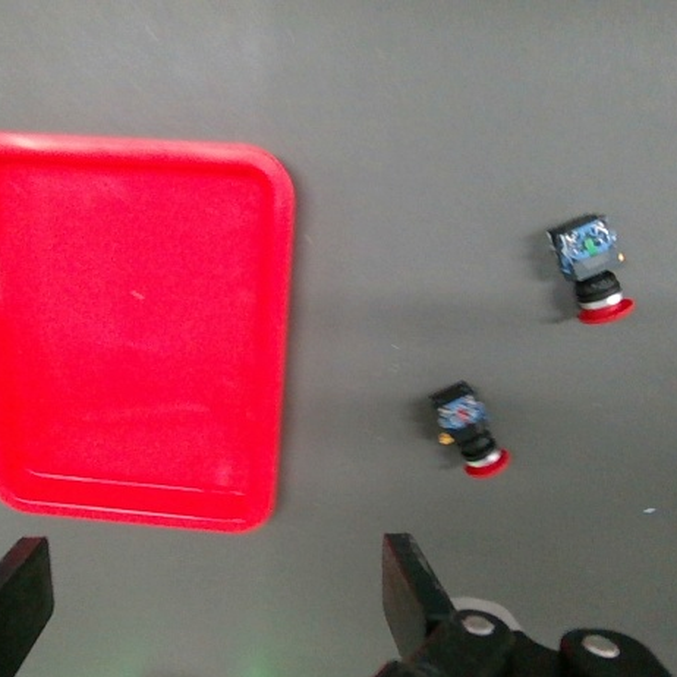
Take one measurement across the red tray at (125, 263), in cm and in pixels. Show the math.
True size ≈ 33.4 cm
Edge pixels: (104, 519), (123, 138)
Size in the image = sqrt((123 - 104)^2 + (519 - 138)^2) = 381 px
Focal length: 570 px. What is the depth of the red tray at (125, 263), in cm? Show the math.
Distance from the camera = focal length * true size / size in the image = 570 * 33.4 / 381 = 50.0 cm
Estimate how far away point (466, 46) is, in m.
0.398
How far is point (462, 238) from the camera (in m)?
0.442
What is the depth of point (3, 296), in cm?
48.9
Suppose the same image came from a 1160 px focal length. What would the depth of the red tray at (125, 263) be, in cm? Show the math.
Distance from the camera = focal length * true size / size in the image = 1160 * 33.4 / 381 = 101.7 cm
